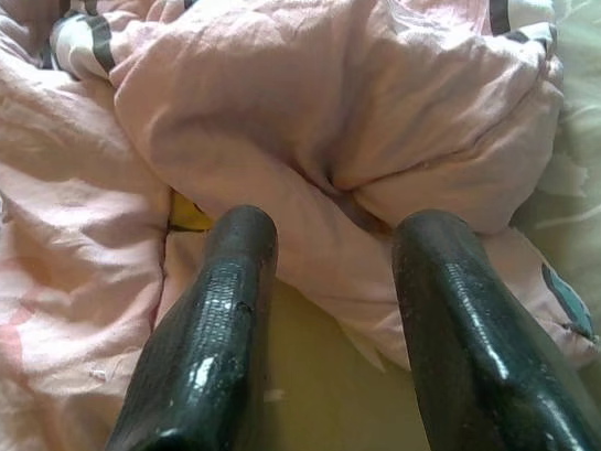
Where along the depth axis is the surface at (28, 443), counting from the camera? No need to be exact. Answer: 7 in
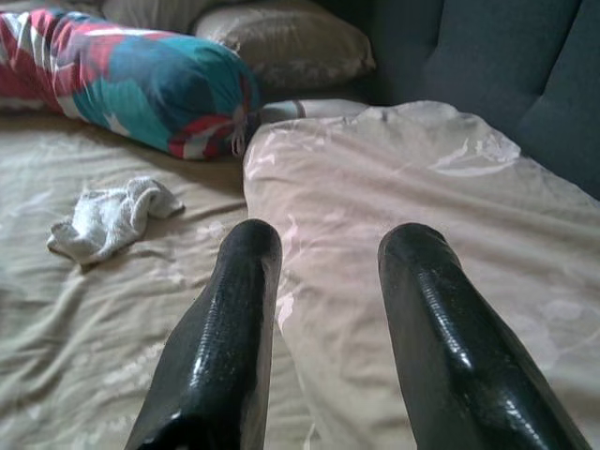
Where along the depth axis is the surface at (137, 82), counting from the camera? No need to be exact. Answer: 23 in
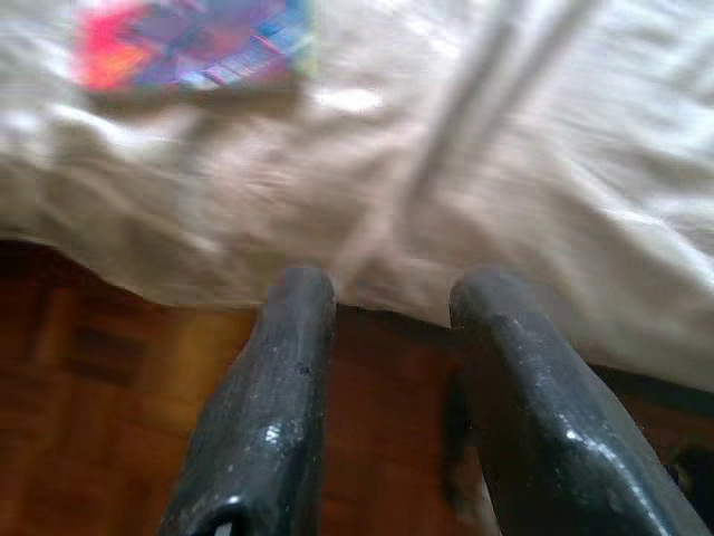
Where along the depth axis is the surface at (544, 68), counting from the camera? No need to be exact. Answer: 10 in
